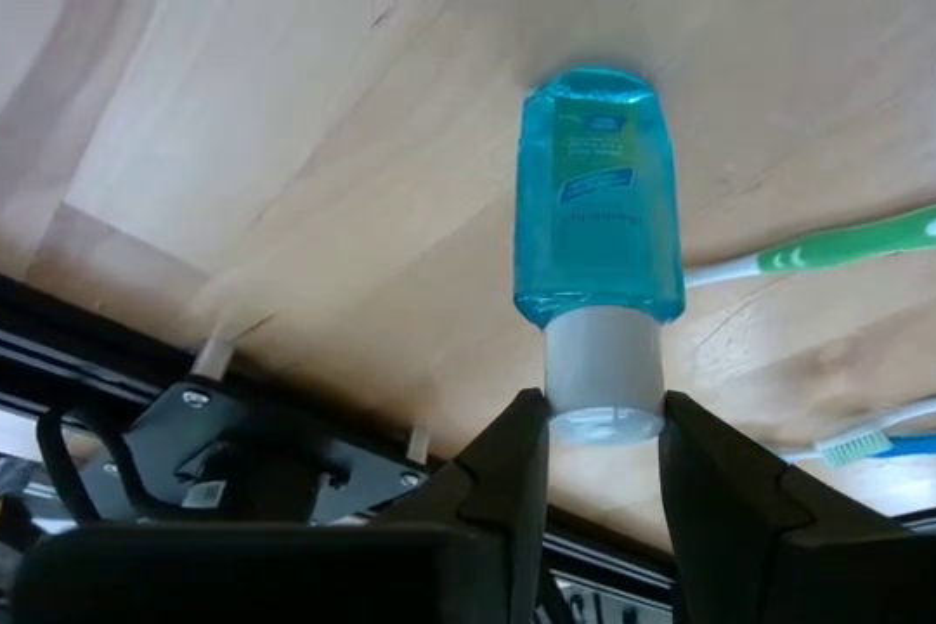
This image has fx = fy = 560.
The estimated depth of the bottle seen at (598, 248) from the camera is 4.4 inches.
The real-world width of the white cap seen at (605, 387) is close to 0.9 inches.
A gripper closing on the bottle seen at (598, 248) needs an opening of about 1.3 inches.
From where the picture was taken, the white cap seen at (605, 387) is about 3.9 inches away.
The Euclidean distance from the bottle seen at (598, 248) to the white cap seen at (605, 387) measures 1.1 inches.
